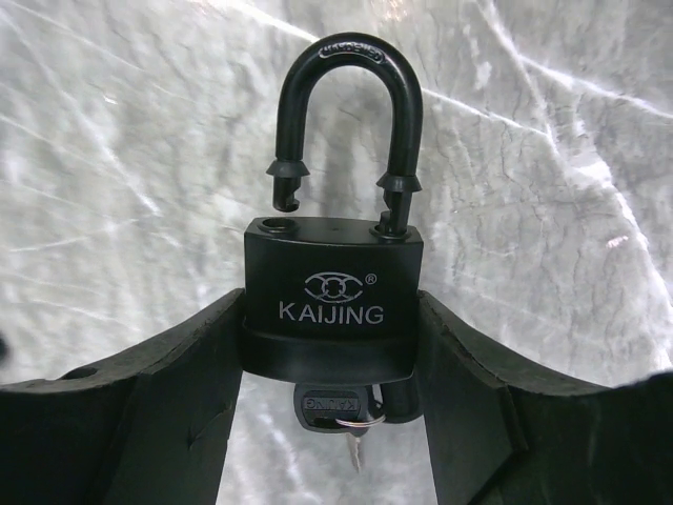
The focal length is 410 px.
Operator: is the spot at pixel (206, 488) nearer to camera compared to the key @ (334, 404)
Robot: Yes.
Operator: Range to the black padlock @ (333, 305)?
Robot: About 12.1 centimeters.
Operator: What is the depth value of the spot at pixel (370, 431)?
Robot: About 19.8 centimeters.
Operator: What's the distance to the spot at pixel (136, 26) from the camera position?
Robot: About 14.4 centimeters.
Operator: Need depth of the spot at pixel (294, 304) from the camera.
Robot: About 12.1 centimeters.
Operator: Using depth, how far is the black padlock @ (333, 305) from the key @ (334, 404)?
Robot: About 4.0 centimeters.
